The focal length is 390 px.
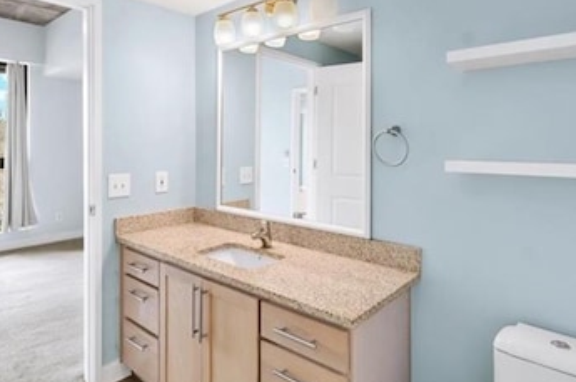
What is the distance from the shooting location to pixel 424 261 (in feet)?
5.71

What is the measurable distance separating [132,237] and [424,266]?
157 centimetres

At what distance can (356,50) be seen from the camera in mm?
1826

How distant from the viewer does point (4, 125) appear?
4.87 meters

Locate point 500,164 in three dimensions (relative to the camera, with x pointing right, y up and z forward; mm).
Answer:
(710, 106, 1373)

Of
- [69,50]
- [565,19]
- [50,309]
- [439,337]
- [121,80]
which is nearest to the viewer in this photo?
[565,19]

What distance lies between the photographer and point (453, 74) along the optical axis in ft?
5.16

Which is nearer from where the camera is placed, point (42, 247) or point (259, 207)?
point (259, 207)

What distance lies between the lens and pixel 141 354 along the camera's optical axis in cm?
224

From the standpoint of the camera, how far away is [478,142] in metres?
1.56

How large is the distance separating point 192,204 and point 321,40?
145 cm

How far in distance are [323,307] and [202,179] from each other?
1548 millimetres

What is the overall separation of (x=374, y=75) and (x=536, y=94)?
24.9 inches

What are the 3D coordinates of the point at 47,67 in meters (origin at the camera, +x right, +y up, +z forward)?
(-3.27, 1.68, 4.84)

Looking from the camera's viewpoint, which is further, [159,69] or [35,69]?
[35,69]

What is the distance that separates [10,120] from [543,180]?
582 centimetres

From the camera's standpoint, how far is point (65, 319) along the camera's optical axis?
314cm

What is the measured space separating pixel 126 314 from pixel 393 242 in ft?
5.22

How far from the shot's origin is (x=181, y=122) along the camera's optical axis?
8.48 ft

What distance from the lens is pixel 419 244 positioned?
1747mm

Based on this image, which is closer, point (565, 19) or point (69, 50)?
point (565, 19)

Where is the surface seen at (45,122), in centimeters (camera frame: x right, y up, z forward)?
(-341, 98, 512)

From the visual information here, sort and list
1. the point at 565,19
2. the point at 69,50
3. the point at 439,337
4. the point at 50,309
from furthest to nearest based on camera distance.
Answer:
the point at 69,50, the point at 50,309, the point at 439,337, the point at 565,19
